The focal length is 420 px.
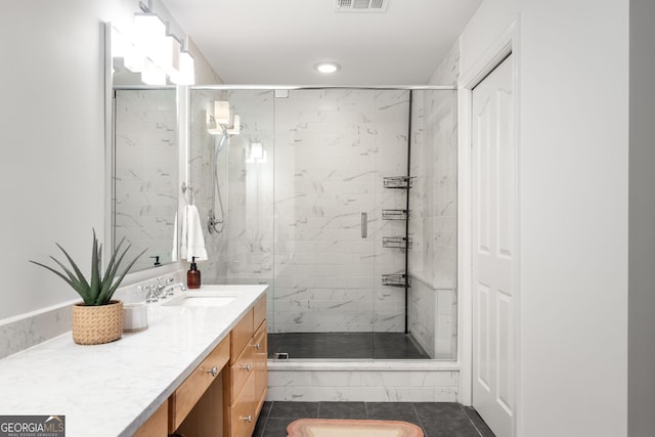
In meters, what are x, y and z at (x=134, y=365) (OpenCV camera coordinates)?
(-0.52, 0.40, 1.15)

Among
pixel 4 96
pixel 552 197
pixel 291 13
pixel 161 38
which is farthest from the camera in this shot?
pixel 291 13

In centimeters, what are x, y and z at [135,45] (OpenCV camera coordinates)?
(-95, -86, 210)

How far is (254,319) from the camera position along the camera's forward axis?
7.51ft

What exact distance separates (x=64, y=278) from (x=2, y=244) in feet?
0.64

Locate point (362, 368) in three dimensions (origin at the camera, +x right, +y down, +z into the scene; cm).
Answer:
(24, 103, 290)

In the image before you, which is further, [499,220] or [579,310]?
[499,220]

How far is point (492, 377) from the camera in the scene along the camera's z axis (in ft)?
8.02

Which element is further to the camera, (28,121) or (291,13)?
(291,13)

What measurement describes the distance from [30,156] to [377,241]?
234 cm

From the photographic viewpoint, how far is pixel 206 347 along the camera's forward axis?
1.33 meters

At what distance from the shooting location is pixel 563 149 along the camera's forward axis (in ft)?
5.17

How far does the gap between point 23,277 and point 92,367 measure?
0.45 m

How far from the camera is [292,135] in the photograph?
318 cm

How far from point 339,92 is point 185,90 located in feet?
3.50

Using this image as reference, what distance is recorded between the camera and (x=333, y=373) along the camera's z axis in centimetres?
290

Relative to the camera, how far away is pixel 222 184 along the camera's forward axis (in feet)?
10.1

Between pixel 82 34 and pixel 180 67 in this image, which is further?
pixel 180 67

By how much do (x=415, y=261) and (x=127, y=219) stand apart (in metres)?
2.12

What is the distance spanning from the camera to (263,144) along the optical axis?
3096 mm

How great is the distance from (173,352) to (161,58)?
1554mm

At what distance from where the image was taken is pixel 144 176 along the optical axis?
2209mm

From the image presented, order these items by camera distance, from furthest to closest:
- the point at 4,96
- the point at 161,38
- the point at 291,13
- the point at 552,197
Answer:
the point at 291,13 > the point at 161,38 > the point at 552,197 > the point at 4,96
